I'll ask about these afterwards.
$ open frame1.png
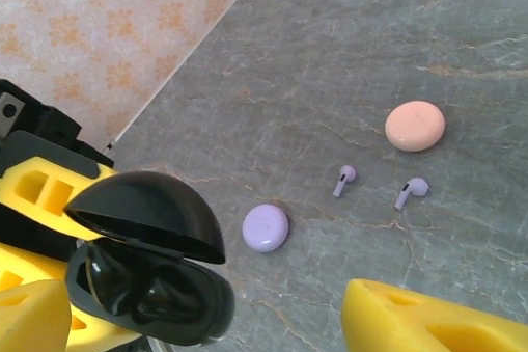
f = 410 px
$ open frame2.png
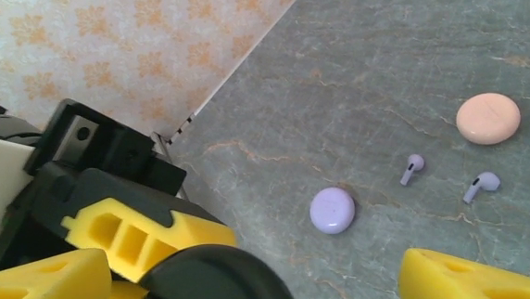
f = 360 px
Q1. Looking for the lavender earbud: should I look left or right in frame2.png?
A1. right

